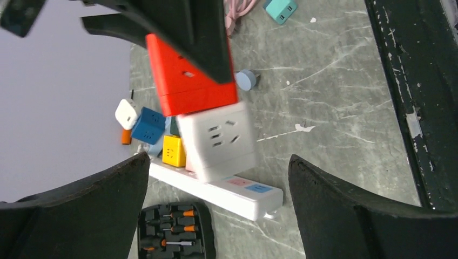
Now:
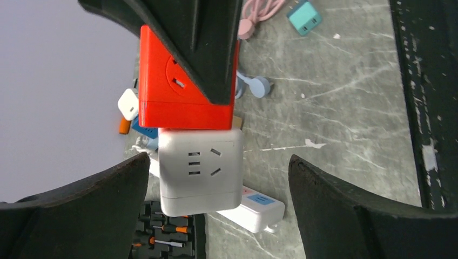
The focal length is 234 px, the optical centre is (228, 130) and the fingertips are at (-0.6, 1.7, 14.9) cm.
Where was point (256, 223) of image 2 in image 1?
[255, 210]
